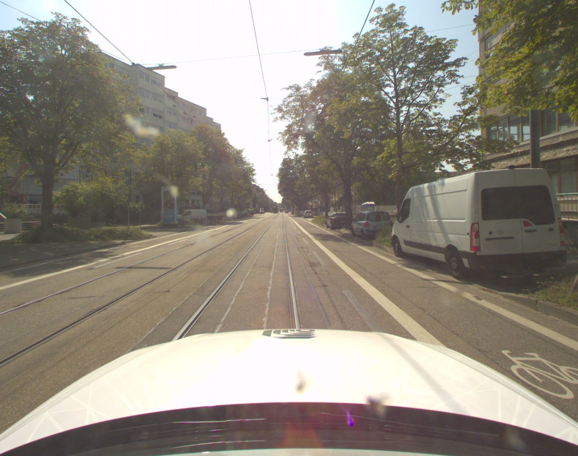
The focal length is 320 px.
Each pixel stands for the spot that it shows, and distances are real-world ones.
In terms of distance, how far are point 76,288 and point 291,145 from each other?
22.4 metres

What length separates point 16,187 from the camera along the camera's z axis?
33.3 metres

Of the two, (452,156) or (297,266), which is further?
(452,156)

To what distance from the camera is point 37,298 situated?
5.86 m

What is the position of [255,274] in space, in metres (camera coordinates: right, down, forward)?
(-0.80, 1.10, 7.80)

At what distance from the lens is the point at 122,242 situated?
16.6 m

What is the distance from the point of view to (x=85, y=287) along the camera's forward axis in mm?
6569

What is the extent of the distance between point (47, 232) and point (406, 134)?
1713 centimetres

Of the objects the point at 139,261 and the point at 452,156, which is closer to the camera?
the point at 139,261

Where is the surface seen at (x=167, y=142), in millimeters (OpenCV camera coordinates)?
(-12077, -8478, 31310)

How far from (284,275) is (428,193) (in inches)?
185

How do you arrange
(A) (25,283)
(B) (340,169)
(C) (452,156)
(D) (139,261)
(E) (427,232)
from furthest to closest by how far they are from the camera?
(B) (340,169), (C) (452,156), (D) (139,261), (E) (427,232), (A) (25,283)

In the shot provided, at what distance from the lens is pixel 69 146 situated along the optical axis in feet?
52.3

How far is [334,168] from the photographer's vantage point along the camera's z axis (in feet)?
78.1

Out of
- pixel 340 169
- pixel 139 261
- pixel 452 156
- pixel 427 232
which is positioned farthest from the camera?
pixel 340 169

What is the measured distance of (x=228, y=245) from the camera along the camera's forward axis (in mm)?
14421

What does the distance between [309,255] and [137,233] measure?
1221cm

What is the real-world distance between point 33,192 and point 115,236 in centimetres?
2439

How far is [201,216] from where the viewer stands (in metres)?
38.8

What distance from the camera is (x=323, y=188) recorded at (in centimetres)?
3783

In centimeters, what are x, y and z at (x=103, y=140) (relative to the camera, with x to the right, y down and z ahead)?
(-1093, -510, 1848)

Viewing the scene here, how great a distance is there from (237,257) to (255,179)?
64728 mm

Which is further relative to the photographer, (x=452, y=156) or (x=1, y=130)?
(x=1, y=130)
